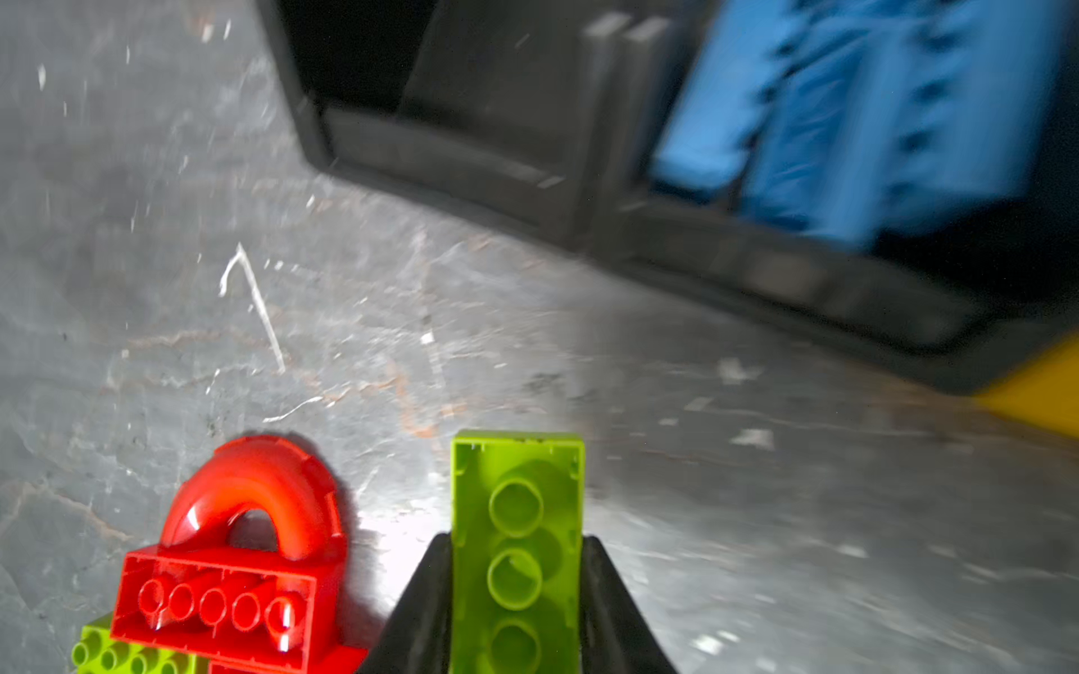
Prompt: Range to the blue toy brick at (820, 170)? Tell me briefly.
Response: Estimated at 0.120 m.

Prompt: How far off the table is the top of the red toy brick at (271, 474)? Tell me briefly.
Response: Its top is 0.017 m up.

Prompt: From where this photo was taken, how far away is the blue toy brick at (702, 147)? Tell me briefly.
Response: 0.121 m from the camera.

